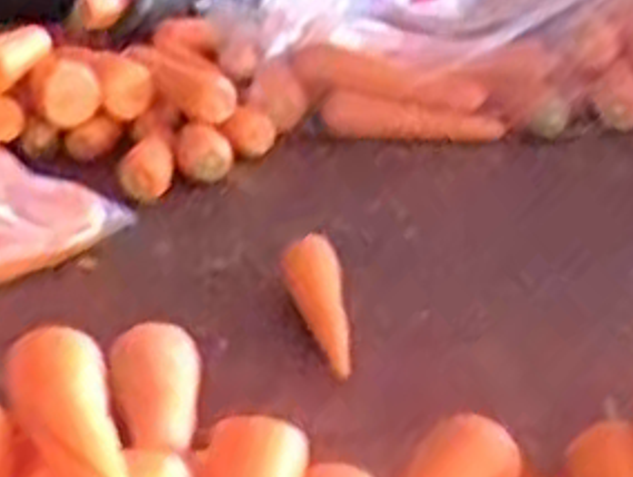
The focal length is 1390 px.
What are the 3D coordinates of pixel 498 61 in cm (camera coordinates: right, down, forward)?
(16.1, -15.7, 124.7)

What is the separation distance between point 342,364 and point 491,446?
0.694 feet

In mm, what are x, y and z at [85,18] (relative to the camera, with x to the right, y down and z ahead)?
(-258, -245, 1571)

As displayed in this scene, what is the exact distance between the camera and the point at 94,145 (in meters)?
1.256

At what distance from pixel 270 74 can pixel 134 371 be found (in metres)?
0.538

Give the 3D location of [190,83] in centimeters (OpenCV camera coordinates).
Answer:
(-11.5, -14.1, 128.2)

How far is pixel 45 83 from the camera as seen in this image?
1.275 metres

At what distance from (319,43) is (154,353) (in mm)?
541

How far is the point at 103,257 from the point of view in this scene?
1086mm

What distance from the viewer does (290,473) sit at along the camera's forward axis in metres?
0.713

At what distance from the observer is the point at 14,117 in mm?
1259

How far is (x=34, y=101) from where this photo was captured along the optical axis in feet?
4.157

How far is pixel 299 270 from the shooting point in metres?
0.988

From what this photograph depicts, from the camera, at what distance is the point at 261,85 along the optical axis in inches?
50.78

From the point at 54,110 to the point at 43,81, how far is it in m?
0.032
